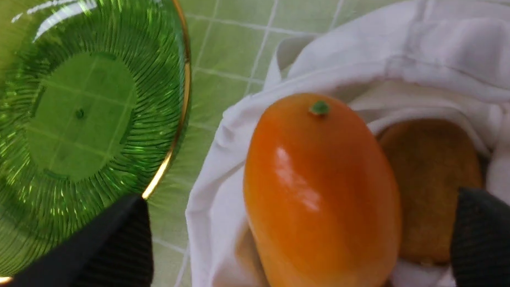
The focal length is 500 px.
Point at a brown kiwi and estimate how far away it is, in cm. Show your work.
Location: (426, 144)
Endpoints: (423, 118), (449, 260)
Size in pixels = √((449 − 423)² + (260 − 118)²) = 144 px
Physical size ≈ 6.6 cm
Distance = focal length × physical size / size in pixels = 500 × 6.6 / 144 = 22.9 cm
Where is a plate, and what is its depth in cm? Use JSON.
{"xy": [61, 97], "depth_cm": 42.2}
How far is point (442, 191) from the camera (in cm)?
22.2
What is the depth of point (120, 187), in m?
0.366
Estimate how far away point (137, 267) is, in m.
0.109
